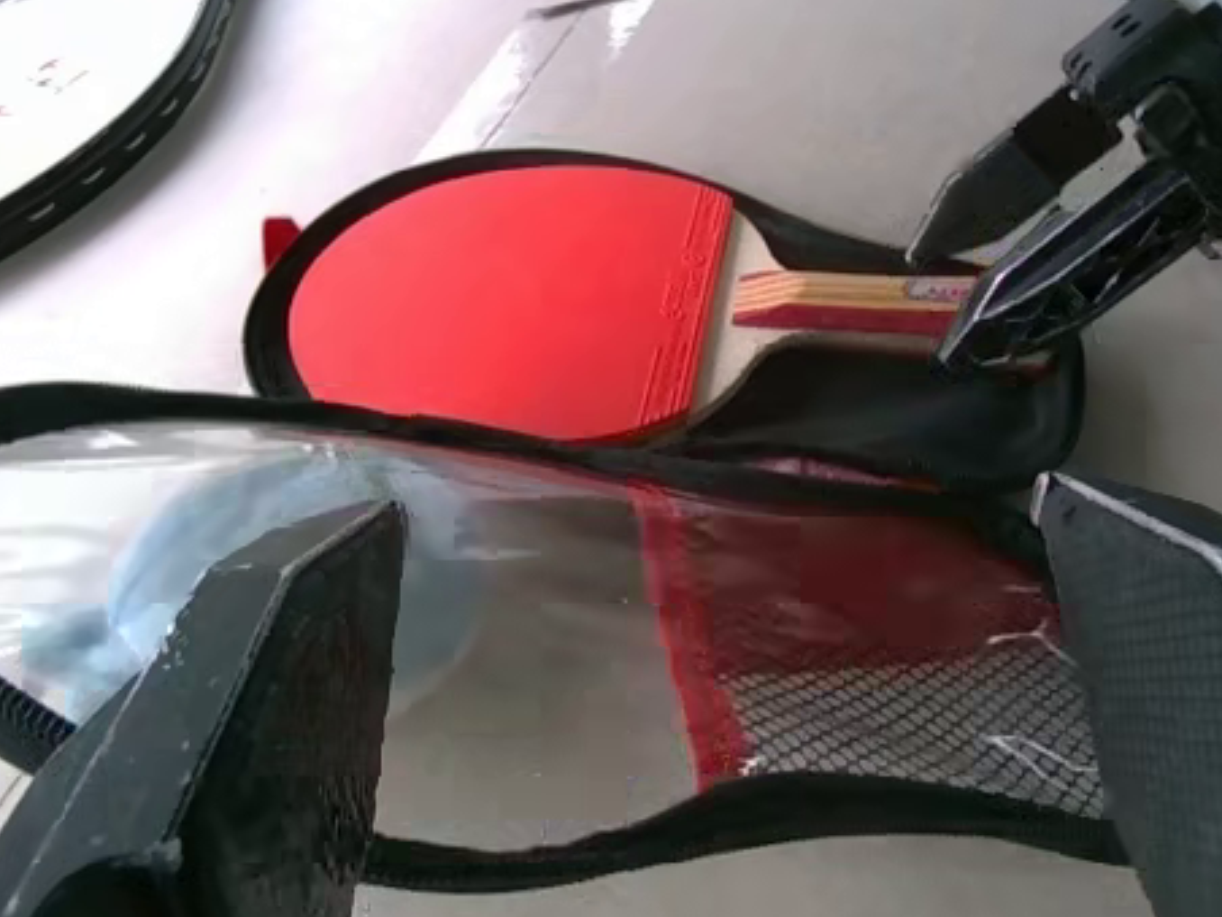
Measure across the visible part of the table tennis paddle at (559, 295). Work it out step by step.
Physical span: about 22.4 cm
Edges: (284, 253), (928, 353)
Span in the image = sqrt((928 - 284)^2 + (353 - 253)^2) = 652 px
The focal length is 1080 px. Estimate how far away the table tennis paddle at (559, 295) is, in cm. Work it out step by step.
Depth = focal length * physical span / span in the image = 1080 * 22.4 / 652 = 37.1 cm
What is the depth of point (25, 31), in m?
0.506
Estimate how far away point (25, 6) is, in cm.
52.3
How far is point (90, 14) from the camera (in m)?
0.517
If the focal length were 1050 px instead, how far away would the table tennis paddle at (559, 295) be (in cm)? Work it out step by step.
Depth = focal length * physical span / span in the image = 1050 * 22.4 / 652 = 36.1 cm
